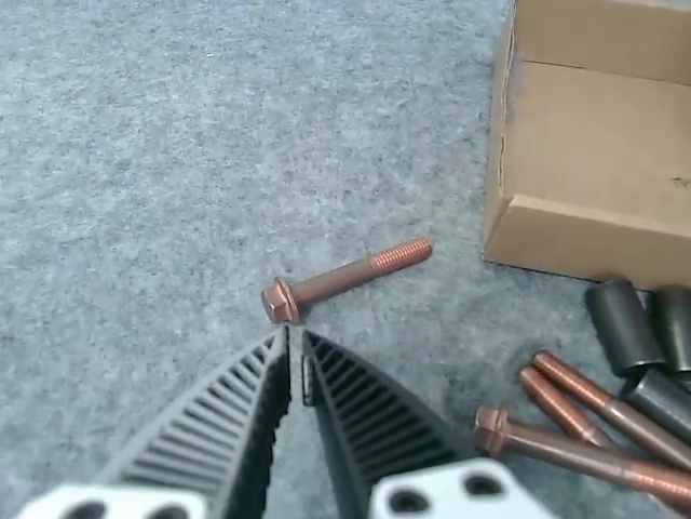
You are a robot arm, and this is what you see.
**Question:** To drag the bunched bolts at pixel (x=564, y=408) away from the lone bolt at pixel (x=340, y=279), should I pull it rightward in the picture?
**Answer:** yes

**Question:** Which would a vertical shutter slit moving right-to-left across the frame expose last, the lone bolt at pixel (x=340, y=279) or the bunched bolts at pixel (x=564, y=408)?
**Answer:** the lone bolt

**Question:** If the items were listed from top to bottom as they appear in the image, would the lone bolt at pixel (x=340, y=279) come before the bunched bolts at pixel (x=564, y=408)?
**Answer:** yes

